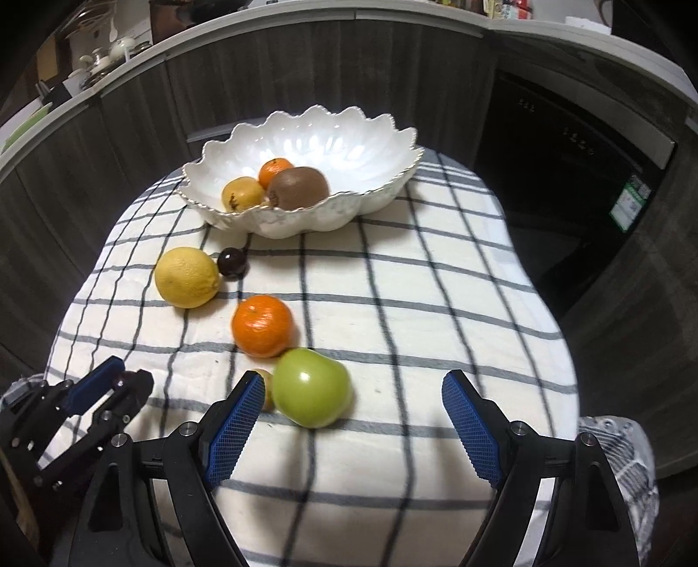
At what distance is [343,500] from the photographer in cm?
13.4

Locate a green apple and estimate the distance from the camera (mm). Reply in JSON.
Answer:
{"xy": [312, 389], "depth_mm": 138}

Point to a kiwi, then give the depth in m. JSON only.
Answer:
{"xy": [299, 186], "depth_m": 0.231}

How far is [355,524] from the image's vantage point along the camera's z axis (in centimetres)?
12.4

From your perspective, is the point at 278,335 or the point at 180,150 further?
the point at 180,150

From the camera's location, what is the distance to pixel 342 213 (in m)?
0.215

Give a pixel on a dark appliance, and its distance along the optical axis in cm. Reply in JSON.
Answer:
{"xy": [567, 175], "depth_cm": 34.3}

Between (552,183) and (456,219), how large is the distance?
34.4 cm

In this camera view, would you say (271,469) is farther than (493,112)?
No

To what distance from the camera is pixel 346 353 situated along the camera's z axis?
0.645 feet

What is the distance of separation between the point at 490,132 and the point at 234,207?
757 mm

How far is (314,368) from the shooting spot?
144 millimetres

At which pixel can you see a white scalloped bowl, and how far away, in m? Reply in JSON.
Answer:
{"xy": [375, 131], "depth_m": 0.324}

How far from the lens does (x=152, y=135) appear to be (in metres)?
0.629

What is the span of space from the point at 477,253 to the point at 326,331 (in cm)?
17.4

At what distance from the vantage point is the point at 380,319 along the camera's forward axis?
21.3 cm

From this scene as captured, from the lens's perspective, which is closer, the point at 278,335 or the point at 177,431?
the point at 177,431

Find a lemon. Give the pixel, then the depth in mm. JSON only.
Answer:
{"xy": [188, 277], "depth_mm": 186}

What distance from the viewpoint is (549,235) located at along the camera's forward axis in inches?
25.18

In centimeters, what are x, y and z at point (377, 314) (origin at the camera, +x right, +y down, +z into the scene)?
(1.9, 1.1, 21.6)

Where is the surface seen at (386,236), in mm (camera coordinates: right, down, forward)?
(34, -66, 270)

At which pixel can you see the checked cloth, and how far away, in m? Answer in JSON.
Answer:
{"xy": [393, 314], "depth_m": 0.215}

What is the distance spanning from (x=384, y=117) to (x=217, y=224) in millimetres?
267
